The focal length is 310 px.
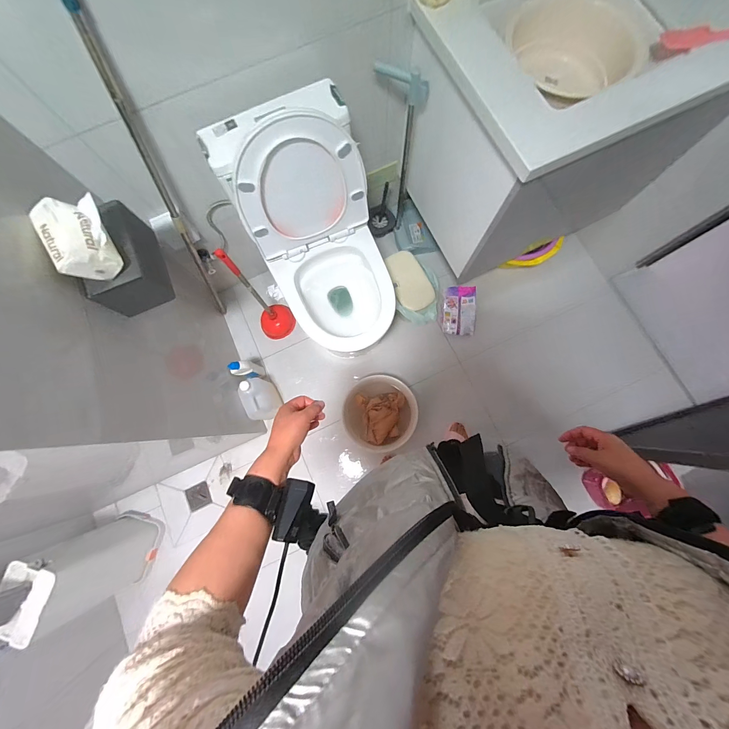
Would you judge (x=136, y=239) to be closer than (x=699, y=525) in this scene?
No

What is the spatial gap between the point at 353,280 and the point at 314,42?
67.5cm

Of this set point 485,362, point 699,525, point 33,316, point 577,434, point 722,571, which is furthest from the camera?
point 485,362

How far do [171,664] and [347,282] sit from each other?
114.2 centimetres

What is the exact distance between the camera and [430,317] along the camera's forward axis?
4.144ft

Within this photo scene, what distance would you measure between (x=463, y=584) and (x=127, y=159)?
3.719 ft

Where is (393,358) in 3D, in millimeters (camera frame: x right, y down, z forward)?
(139, -27, 1470)

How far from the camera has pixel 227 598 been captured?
303 millimetres

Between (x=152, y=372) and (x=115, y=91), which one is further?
(x=152, y=372)

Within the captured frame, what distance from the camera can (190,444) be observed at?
4.600 feet

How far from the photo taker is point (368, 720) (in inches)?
3.90

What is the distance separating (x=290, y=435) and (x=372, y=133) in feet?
3.675

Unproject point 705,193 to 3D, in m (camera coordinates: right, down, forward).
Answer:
(1.183, -0.595, 1.079)

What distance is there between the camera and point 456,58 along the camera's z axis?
702 mm

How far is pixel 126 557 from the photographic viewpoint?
1.265 meters

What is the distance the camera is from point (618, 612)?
0.542 feet

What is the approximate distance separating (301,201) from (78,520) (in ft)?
4.971

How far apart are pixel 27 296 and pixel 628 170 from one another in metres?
2.111

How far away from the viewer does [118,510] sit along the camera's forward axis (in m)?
1.320

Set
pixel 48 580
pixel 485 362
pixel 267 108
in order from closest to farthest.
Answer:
pixel 267 108
pixel 48 580
pixel 485 362

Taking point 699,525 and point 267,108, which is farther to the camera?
point 267,108

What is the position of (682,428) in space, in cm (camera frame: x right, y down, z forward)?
(152.6, 30.9, 149.1)

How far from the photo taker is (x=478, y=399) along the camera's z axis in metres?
1.365
